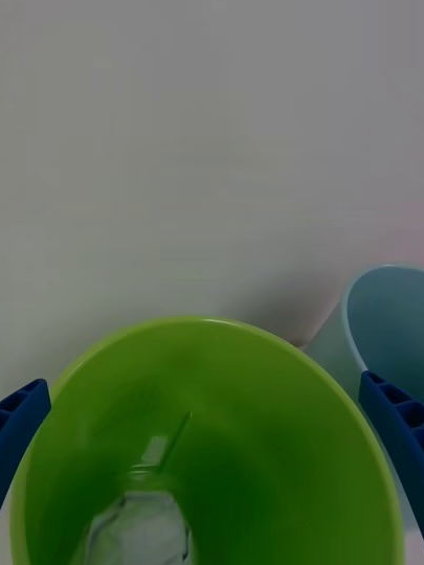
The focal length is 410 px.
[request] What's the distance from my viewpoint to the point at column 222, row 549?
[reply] Depth: 31.7 centimeters.
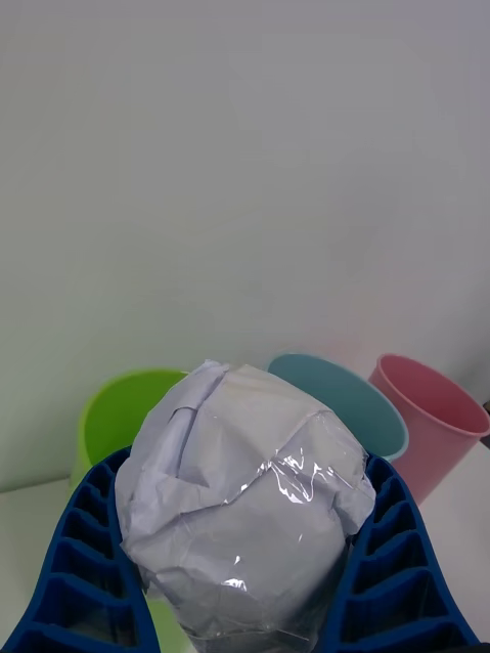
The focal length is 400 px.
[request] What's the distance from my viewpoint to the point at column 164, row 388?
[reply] Depth: 36.1 centimeters.
